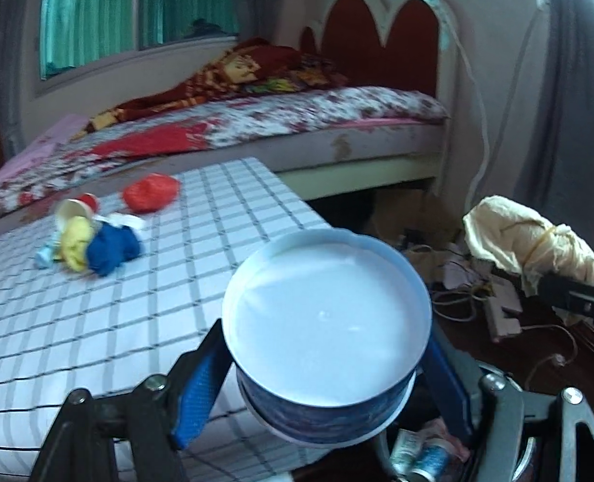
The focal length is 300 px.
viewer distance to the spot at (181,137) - 0.641 m.
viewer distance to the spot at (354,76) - 1.310 m.
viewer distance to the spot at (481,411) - 0.058 m.
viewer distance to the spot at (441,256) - 0.841 m.
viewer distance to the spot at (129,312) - 0.251 m.
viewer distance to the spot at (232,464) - 0.230 m.
